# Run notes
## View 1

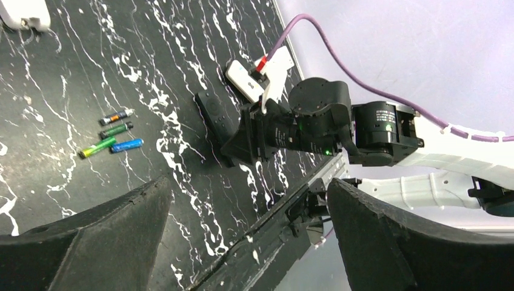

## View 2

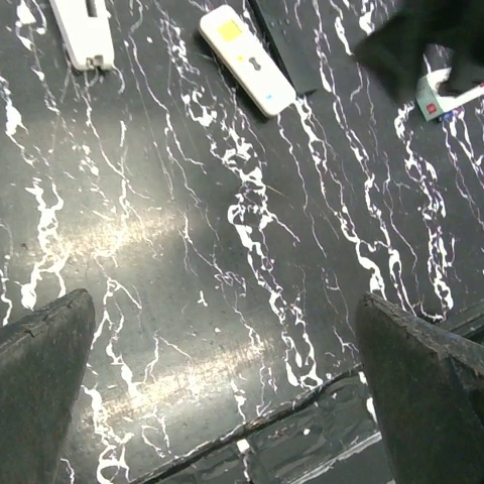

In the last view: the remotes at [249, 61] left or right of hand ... Right
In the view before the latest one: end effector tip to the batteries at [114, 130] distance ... 26.5 centimeters
